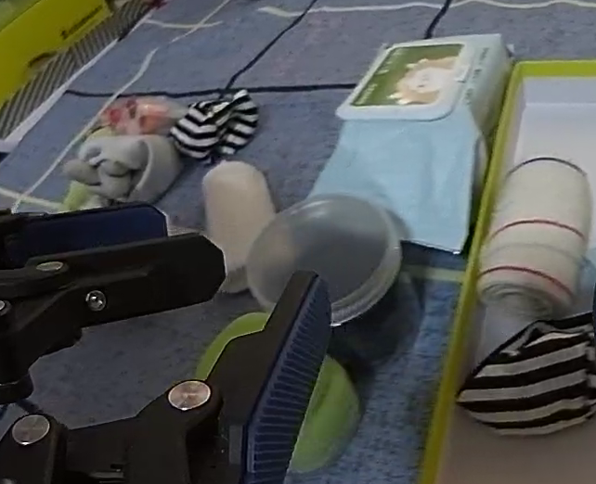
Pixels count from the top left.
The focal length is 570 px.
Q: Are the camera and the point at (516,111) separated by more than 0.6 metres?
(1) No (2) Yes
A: (1) No
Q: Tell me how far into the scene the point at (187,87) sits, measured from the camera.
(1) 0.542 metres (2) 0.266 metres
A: (1) 0.542 metres
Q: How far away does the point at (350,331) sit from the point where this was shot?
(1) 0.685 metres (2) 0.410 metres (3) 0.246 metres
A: (3) 0.246 metres
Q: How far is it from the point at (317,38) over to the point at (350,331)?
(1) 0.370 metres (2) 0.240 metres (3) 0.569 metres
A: (1) 0.370 metres
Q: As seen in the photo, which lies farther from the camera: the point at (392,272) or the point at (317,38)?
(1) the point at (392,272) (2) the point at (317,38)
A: (2) the point at (317,38)
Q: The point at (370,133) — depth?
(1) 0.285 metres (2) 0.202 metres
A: (1) 0.285 metres
